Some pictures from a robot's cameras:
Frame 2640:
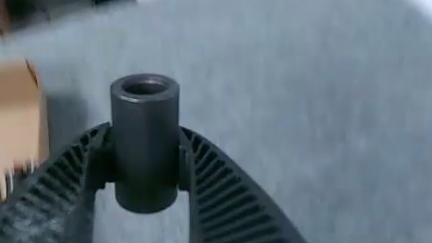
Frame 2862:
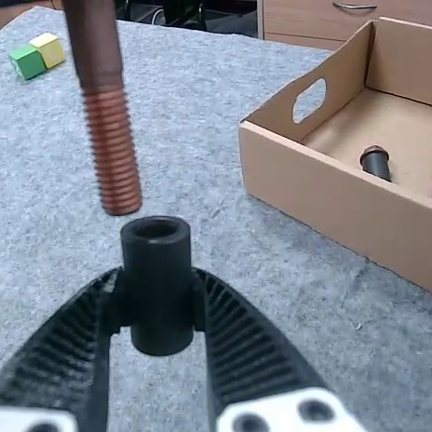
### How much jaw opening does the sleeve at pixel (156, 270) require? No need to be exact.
Approximately 20 millimeters

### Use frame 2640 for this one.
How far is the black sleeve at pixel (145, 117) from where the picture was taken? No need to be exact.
Approximately 117 millimeters

